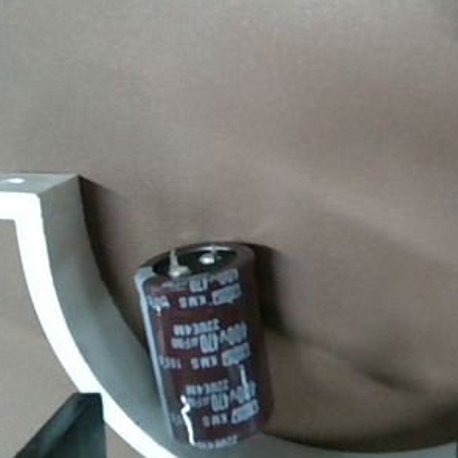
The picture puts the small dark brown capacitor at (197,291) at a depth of 14 centimeters.
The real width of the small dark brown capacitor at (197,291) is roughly 3 centimeters.
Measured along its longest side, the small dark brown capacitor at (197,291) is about 5 centimeters.
